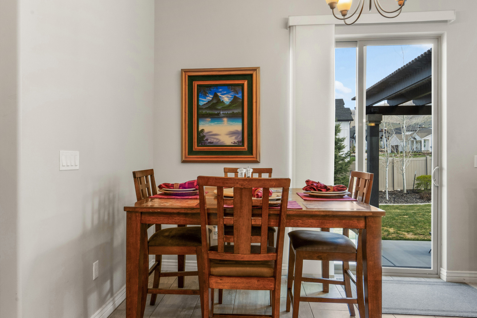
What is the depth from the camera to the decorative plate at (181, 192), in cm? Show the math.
Edge pixels: (159, 192), (198, 192)
Actual span across the view ~ 24.6 cm
Span in the image = 198 - 159 = 39 px
Focal length ~ 340 px
Depth = focal length * actual span / span in the image = 340 * 24.6 / 39 = 214.5 cm
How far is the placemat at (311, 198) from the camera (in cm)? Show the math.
Edge pixels: (299, 196), (354, 199)
Actual span across the view ~ 35.5 cm
Span in the image = sqrt((354 - 299)**2 + (199 - 196)**2) = 55 px
Depth = focal length * actual span / span in the image = 340 * 35.5 / 55 = 219.5 cm
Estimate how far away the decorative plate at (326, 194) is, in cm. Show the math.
Edge pixels: (302, 193), (349, 192)
Actual span across the view ~ 29.6 cm
Span in the image = sqrt((349 - 302)**2 + (193 - 192)**2) = 47 px
Depth = focal length * actual span / span in the image = 340 * 29.6 / 47 = 214.1 cm
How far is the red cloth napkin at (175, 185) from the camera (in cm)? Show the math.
Edge pixels: (158, 185), (197, 184)
Actual span across the view ~ 25.3 cm
Span in the image = sqrt((197 - 158)**2 + (185 - 184)**2) = 39 px
Depth = focal length * actual span / span in the image = 340 * 25.3 / 39 = 220.6 cm
